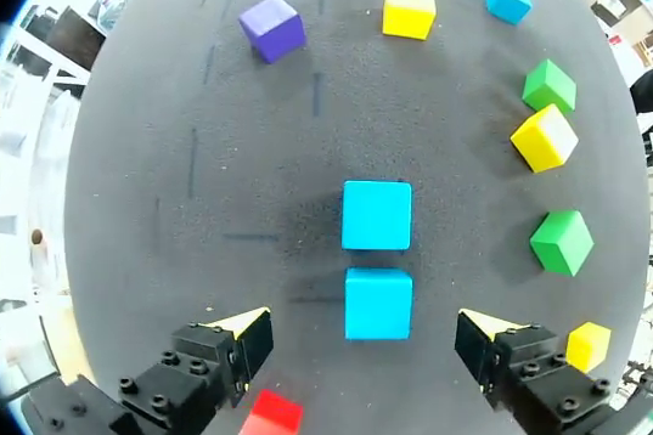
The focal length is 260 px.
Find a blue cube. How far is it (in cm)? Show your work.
Position in the image: (380, 293)
Edge pixels: (345, 304), (411, 304)
Apparent span = 411 - 345 = 66 px
True span ≈ 3.0 cm
Depth = focal length × true span / apparent span = 260 × 3.0 / 66 = 11.8 cm
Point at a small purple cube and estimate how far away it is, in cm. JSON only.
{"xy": [271, 24], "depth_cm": 11.0}
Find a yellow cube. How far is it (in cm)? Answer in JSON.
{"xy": [409, 4], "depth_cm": 11.4}
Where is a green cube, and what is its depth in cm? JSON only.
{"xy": [561, 243], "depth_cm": 11.7}
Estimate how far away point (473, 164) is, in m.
0.145
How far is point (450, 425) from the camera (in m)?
0.141
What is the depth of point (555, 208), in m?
0.148
